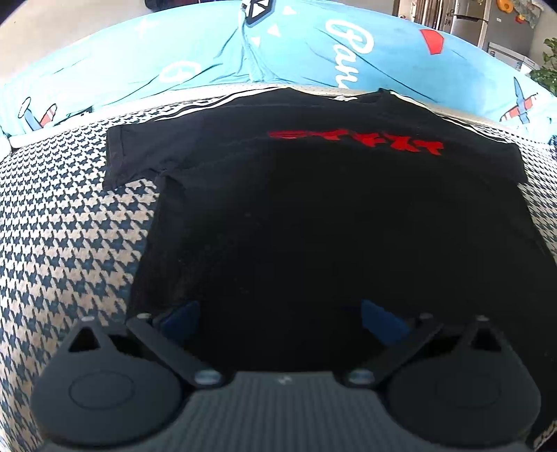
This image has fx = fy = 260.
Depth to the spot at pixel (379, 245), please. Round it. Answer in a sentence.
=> The distance between the camera and the spot at pixel (379, 245) comes out to 18 centimetres.
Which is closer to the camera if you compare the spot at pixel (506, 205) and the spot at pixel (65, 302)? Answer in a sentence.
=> Out of the spot at pixel (506, 205) and the spot at pixel (65, 302), closest to the camera is the spot at pixel (65, 302).
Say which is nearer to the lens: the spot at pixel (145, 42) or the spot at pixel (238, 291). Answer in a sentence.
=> Measured from the camera, the closer of the spot at pixel (145, 42) and the spot at pixel (238, 291) is the spot at pixel (238, 291).
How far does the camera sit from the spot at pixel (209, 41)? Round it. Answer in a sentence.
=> The depth of the spot at pixel (209, 41) is 32 centimetres.
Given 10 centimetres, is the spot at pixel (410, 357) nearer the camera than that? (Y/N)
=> Y
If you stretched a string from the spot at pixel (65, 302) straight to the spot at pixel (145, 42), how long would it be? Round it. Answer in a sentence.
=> The segment joining the spot at pixel (65, 302) and the spot at pixel (145, 42) has a length of 43 centimetres.
